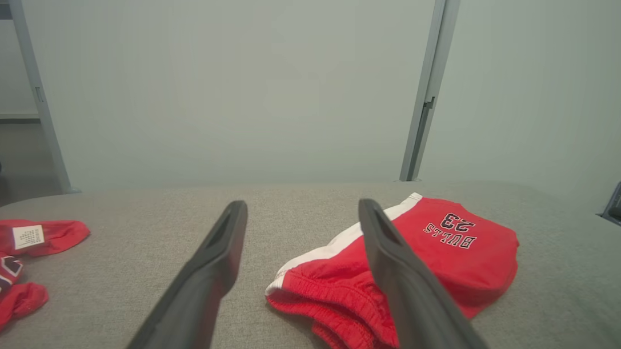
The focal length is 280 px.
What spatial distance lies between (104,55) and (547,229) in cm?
93.4

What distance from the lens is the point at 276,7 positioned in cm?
66.8

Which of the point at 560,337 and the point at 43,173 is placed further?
the point at 43,173

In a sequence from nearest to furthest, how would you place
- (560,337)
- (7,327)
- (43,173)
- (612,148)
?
(7,327)
(560,337)
(612,148)
(43,173)

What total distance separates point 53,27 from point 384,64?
0.784 m

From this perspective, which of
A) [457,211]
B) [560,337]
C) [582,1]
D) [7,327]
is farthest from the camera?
[582,1]

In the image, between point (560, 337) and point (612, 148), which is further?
point (612, 148)

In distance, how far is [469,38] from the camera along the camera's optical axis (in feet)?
2.561

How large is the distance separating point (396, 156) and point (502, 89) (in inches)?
14.95

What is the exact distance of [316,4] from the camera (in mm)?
682

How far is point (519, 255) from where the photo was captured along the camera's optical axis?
34.3 centimetres

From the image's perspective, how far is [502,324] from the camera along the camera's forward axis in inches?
9.84

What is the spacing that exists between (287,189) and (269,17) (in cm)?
44.1

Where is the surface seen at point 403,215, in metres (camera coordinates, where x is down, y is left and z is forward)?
(0.057, -0.129, 0.389)

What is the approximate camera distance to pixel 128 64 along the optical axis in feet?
2.144

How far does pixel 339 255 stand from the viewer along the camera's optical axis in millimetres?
290

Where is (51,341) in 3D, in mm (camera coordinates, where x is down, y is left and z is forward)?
(134, 208, 205)

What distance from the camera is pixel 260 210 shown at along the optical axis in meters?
0.414

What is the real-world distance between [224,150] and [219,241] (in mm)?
730

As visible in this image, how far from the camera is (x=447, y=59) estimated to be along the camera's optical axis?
79.5 cm

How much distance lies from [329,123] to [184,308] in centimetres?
76.3

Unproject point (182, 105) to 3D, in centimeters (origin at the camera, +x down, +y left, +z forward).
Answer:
(-17.5, 32.3, 71.1)

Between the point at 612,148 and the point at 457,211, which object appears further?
the point at 612,148
